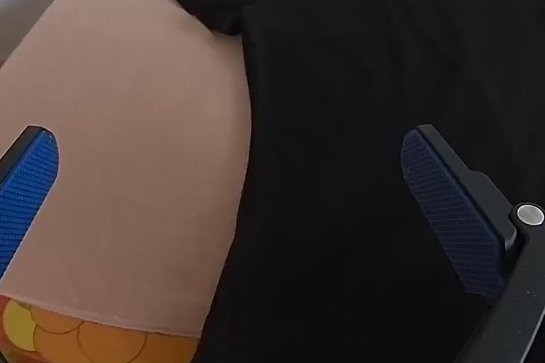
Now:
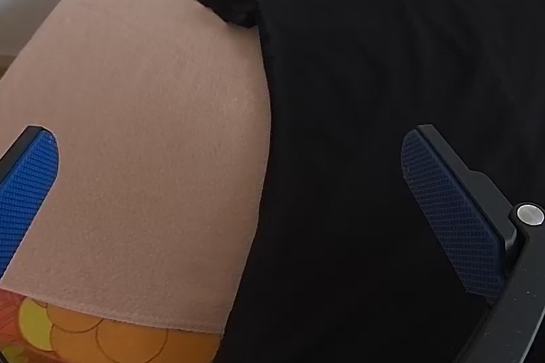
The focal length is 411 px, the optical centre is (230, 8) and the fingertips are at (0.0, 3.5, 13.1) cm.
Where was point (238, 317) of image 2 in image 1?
[216, 320]
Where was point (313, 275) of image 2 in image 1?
[290, 280]
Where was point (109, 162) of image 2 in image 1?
[95, 166]
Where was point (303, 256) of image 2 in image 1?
[280, 261]
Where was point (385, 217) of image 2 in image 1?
[365, 222]
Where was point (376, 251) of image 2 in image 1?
[355, 257]
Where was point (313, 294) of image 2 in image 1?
[289, 298]
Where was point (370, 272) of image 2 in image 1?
[347, 278]
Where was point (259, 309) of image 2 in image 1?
[235, 313]
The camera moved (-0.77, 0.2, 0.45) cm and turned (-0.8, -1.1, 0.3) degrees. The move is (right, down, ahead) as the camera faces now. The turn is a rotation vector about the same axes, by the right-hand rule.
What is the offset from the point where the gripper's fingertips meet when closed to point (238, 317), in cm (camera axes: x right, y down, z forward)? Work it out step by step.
Same point in image 1: (216, 320)
Lens distortion: too large to triangulate
Depth ~ 18.4 cm
Right of the camera ~ 0.4 cm
Down from the camera ~ 17.6 cm
From the fingertips = (right, down, depth) - fingertips = (0.4, 17.6, 18.4) - (0.0, 3.5, 13.1) = (0.4, 14.1, 5.3) cm
Between the fingers? no
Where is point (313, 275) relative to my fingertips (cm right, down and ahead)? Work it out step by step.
Same point in image 1: (290, 280)
Lens distortion: too large to triangulate
Depth ~ 20.3 cm
Right of the camera ~ 4.9 cm
Down from the camera ~ 15.9 cm
From the fingertips = (right, down, depth) - fingertips = (4.9, 15.9, 20.3) - (0.0, 3.5, 13.1) = (4.9, 12.4, 7.2) cm
Between the fingers? no
